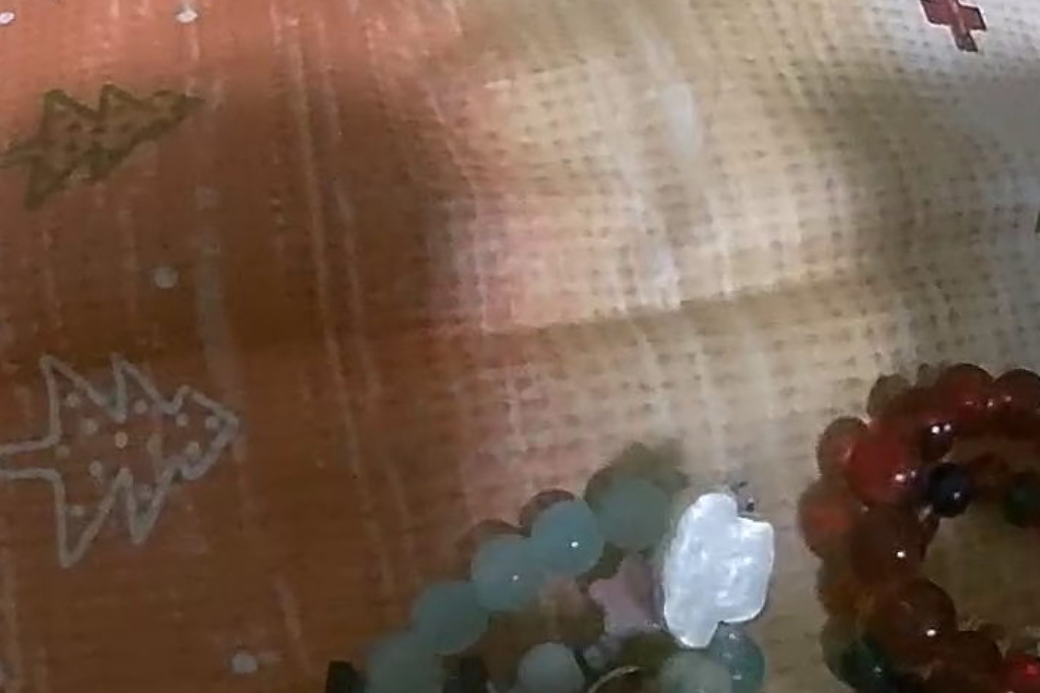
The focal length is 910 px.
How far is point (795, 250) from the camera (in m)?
0.149
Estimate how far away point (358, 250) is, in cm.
15.0
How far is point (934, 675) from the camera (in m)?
0.123
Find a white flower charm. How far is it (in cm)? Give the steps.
Position in the image: (719, 554)
Edge pixels: (716, 490), (716, 634)
Apparent size = 634 - 490 = 144 px
Real size ≈ 2.0 cm
Distance from the camera = focal length · real size / apparent size = 910 · 2.0 / 144 = 12.6 cm
